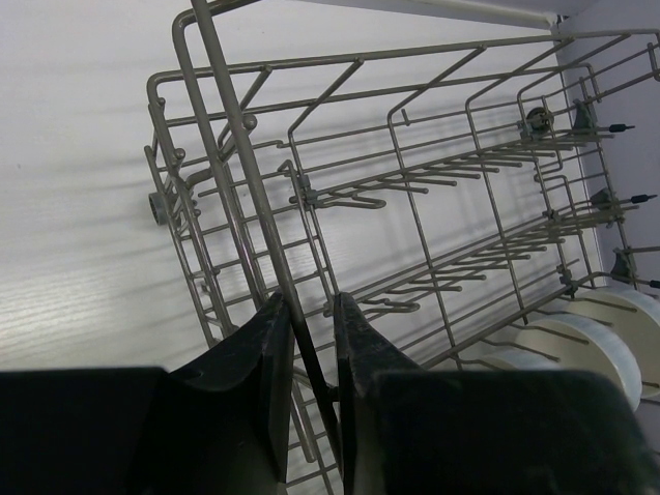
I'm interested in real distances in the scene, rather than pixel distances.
**Quick check: how far is point (629,20) from point (61,396)?**
I get 73.5 centimetres.

**In this picture, how far from the camera is point (297,471)?**
Close to 33.6 centimetres.

**the depth at point (46,299)?**
Roughly 29.0 centimetres.

**Given point (61,396) and point (629,20), return the one farther from the camera.**
Point (629,20) is more distant.

**Camera-to-point (388,125) range?**
It's roughly 41.6 centimetres from the lens.

**Is it more than 50 centimetres from the camera to point (39,130)? True or false?**
false

**Work out how far point (512,300) is from the camera's viewpoint.**
The camera is 47.4 centimetres from point (512,300).

**Distance of point (297,471) relative to point (512,300)?**
I'd say 30.6 centimetres.

